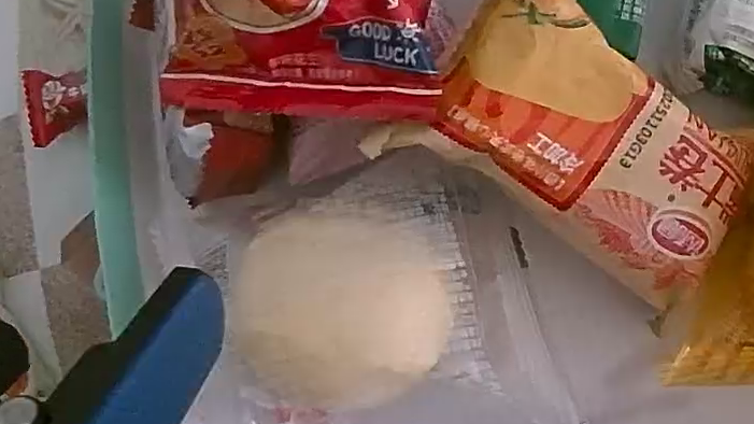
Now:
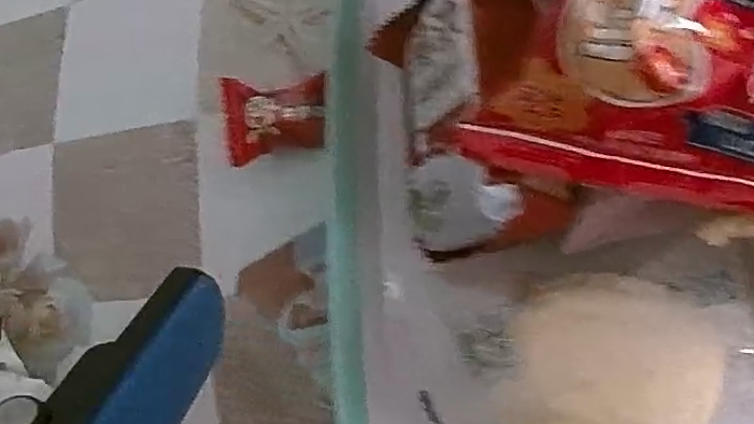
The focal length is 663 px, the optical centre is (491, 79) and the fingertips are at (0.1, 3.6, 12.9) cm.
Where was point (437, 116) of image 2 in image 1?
[163, 72]
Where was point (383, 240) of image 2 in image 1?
[161, 194]
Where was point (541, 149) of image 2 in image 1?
[221, 85]
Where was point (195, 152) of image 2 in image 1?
[21, 141]
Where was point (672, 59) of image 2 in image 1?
out of view
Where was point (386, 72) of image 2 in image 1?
[151, 40]
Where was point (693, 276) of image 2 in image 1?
[386, 193]
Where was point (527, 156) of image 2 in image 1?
[212, 94]
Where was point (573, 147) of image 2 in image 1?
[245, 80]
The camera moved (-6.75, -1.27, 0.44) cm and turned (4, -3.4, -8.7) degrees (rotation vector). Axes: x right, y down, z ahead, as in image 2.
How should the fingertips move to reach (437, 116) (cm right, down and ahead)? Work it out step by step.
Match in image 1: (163, 72)
Lens distortion: too large to triangulate
Depth by eye ≈ 17.1 cm
Right of the camera = (x - centre x) × depth / focal length = (437 - 491) × 17.1 / 663 = -1.4 cm
Down from the camera = (y - centre y) × depth / focal length = (116 - 79) × 17.1 / 663 = 1.0 cm
Offset = (right, down, depth) - fingertips = (-1.4, 1.0, 17.1) - (0.1, 3.6, 12.9) = (-1.5, -2.6, 4.2) cm
Between the fingers? no
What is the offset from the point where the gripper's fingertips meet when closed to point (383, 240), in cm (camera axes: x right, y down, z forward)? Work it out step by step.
Match in image 1: (161, 194)
Lens distortion: too large to triangulate
Depth by eye ≈ 18.7 cm
Right of the camera ≈ -3.1 cm
Down from the camera ≈ 4.7 cm
Offset = (right, down, depth) - fingertips = (-3.1, 4.7, 18.7) - (0.1, 3.6, 12.9) = (-3.2, 1.1, 5.8) cm
Between the fingers? no
